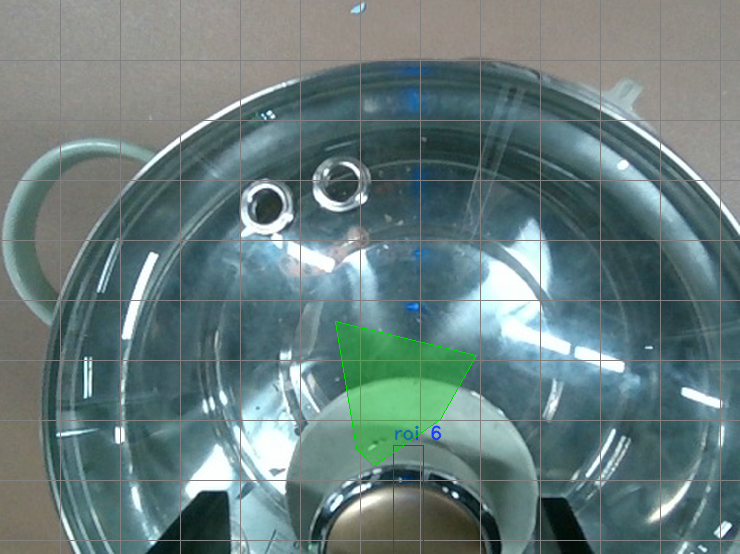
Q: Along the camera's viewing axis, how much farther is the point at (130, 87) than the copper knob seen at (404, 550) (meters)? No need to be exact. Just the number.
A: 0.19
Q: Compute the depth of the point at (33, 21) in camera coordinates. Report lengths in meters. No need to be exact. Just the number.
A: 0.32
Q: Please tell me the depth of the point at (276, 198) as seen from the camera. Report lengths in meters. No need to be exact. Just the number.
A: 0.17
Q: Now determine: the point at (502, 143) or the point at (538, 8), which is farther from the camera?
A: point at (538, 8)
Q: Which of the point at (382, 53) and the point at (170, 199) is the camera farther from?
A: point at (382, 53)
